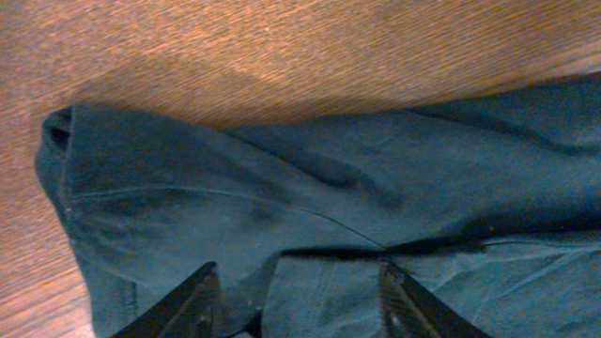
(1) left or right to line up w/ the dark cloth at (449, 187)?
Solution: right
(2) Quick check: fingertips to the dark cloth, along the approach axis, how far?
Solution: 2.0 in
